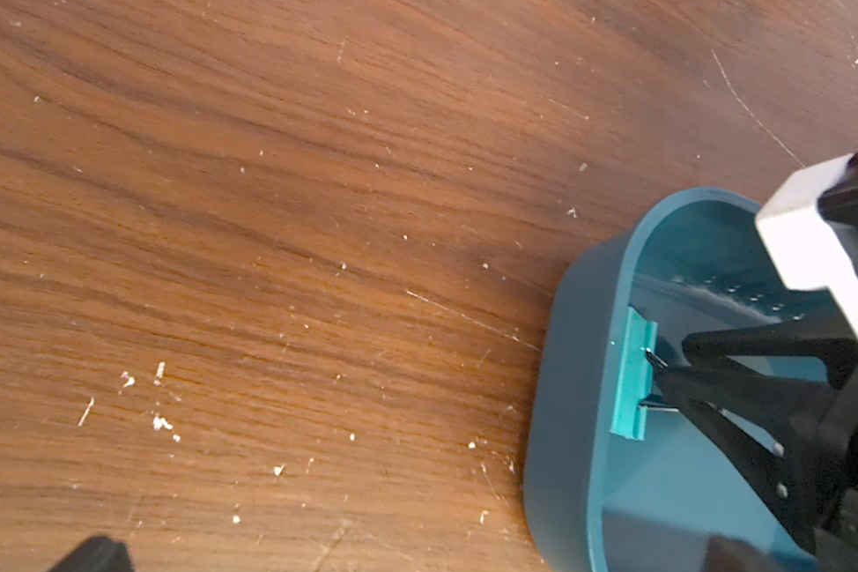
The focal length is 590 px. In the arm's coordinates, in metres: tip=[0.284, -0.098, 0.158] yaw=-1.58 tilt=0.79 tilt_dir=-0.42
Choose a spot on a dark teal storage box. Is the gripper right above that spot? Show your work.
Dark teal storage box: pixel (627, 504)
Spot straight below the gripper: (266, 437)
Error right in the picture ~ 0.160 m
Error up in the picture ~ -0.033 m
Picture right, in the arm's axes = (cos(yaw), sin(yaw)) = (cos(-1.58), sin(-1.58)) = (-0.009, -1.000)
Picture up, in the arm's axes = (-sin(yaw), cos(yaw)) = (1.000, -0.009)
Move = error right * picture right + error up * picture up = 0.160 * (-0.009, -1.000) + (-0.033) * (1.000, -0.009) = (-0.034, -0.160) m
Target = tip + move = (0.284, -0.098) + (-0.034, -0.160) = (0.250, -0.258) m
Distance to move = sqrt((-0.034)**2 + (-0.160)**2) = 0.164 m
Lined up (within 0.02 m)? 0.164 >= 0.02, so no
